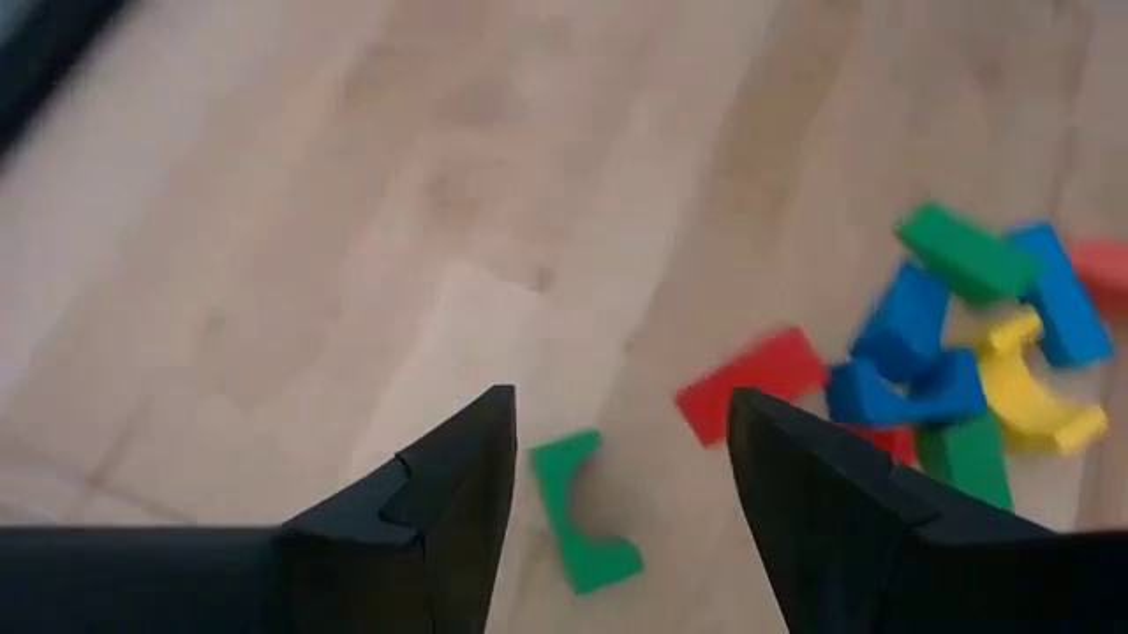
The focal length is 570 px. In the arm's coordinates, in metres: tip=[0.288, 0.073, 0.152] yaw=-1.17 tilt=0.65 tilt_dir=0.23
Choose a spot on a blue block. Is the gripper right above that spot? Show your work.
Blue block: pixel (1076, 340)
Spot straight below the gripper: (549, 463)
Gap right in the picture ≈ 0.265 m
Gap up in the picture ≈ 0.061 m
Picture right, in the arm's axes = (cos(yaw), sin(yaw)) = (cos(-1.17), sin(-1.17)) = (0.390, -0.921)
Picture up, in the arm's axes = (-sin(yaw), cos(yaw)) = (0.921, 0.390)
Move = gap right * picture right + gap up * picture up = 0.265 * (0.390, -0.921) + 0.061 * (0.921, 0.390) = (0.160, -0.220) m
Target = tip + move = (0.288, 0.073) + (0.160, -0.220) = (0.448, -0.147) m
Distance to move = sqrt(0.160^2 + (-0.220)^2) = 0.272 m
Lined up (within 0.02 m)? 0.272 >= 0.02, so no
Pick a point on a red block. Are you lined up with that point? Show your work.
Red block: pixel (778, 367)
Spot straight below the gripper: (549, 463)
Gap right in the picture ≈ 0.104 m
Gap up in the picture ≈ 0.043 m
Picture right, in the arm's axes = (cos(yaw), sin(yaw)) = (cos(-1.17), sin(-1.17)) = (0.390, -0.921)
Picture up, in the arm's axes = (-sin(yaw), cos(yaw)) = (0.921, 0.390)
Move = gap right * picture right + gap up * picture up = 0.104 * (0.390, -0.921) + 0.043 * (0.921, 0.390) = (0.080, -0.079) m
Target = tip + move = (0.288, 0.073) + (0.080, -0.079) = (0.368, -0.006) m
Distance to move = sqrt(0.080^2 + (-0.079)^2) = 0.112 m
Lined up (within 0.02 m)? 0.112 >= 0.02, so no
